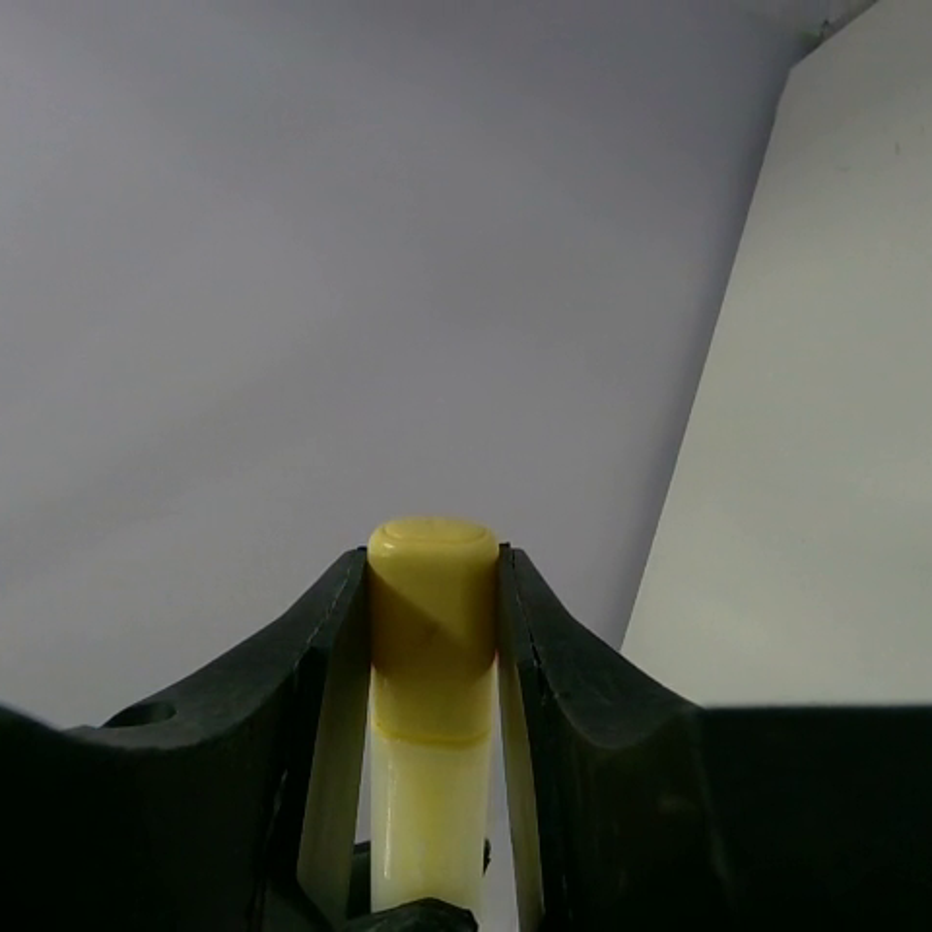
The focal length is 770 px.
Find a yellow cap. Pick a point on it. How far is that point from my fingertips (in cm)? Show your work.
Where the fingertips would meet: at (437, 571), depth ~ 14.9 cm
Yellow cap: at (432, 564), depth ~ 13.0 cm
Ahead = object depth - fingertip depth = 13.0 - 14.9 = -1.9 cm
Right of the fingertips ~ 0.0 cm
Down from the fingertips ~ -0.4 cm
Straight-line distance = sqrt(ahead**2 + right**2 + down**2) = sqrt((-1.9)**2 + 0.0**2 + (-0.4)**2) = 1.9 cm
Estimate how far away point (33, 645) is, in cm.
60.6
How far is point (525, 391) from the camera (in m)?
0.66
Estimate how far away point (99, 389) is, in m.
0.60
